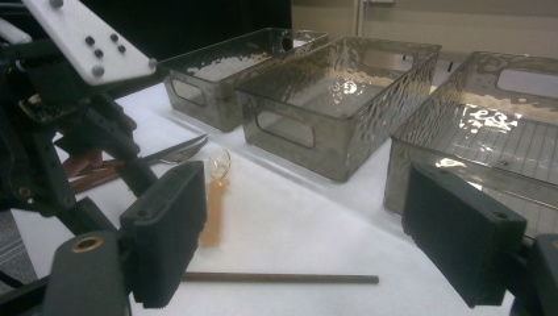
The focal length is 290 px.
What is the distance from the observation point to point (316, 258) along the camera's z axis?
230 millimetres

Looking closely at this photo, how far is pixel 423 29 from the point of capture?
1.357 meters

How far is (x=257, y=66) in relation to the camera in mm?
400

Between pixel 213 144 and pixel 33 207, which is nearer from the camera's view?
pixel 33 207

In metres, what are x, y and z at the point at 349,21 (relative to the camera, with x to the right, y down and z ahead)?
(0.402, -0.772, 1.598)

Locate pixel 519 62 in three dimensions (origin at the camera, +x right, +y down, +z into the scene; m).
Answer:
(0.293, -0.117, 0.344)

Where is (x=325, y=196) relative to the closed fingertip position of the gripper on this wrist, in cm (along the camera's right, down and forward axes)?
(3.9, 2.9, 17.3)

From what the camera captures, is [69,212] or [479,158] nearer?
[69,212]

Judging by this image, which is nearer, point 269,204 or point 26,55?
point 26,55

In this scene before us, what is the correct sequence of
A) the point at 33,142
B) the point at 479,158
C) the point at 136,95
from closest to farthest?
the point at 33,142 < the point at 479,158 < the point at 136,95

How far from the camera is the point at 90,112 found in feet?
0.664

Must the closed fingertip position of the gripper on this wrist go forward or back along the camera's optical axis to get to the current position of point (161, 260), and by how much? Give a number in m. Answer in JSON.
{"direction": "back", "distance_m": 0.046}

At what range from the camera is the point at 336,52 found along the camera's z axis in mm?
480

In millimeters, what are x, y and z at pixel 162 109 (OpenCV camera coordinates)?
(-198, -84, 488)

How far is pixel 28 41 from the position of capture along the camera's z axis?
0.482 ft

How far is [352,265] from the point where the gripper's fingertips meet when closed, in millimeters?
141

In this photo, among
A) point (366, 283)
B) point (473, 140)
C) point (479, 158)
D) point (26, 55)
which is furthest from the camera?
point (473, 140)

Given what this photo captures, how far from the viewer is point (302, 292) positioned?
20.8 cm

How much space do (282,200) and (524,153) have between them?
274 millimetres

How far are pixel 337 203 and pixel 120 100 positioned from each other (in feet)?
1.515

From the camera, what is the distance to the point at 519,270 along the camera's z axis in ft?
0.209

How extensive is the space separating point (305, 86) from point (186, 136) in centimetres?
19.6

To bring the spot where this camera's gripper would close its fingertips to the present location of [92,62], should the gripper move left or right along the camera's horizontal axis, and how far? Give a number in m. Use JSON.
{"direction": "left", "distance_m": 0.113}

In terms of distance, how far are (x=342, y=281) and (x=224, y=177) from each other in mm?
173

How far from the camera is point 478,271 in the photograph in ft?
0.229

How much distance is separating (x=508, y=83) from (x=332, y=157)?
0.926 ft

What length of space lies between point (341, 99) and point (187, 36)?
499 millimetres
